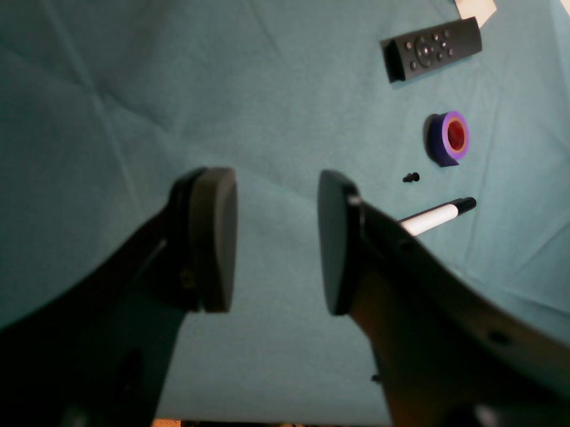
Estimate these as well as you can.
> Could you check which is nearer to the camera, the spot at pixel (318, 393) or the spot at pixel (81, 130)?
spot at pixel (81, 130)
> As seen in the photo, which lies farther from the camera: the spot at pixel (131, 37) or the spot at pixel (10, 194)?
spot at pixel (131, 37)
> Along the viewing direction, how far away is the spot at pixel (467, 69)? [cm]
39.9
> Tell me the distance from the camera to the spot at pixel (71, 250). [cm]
17.6
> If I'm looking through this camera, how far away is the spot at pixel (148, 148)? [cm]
19.7
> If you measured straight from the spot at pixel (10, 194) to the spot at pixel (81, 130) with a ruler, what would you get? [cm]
4.7
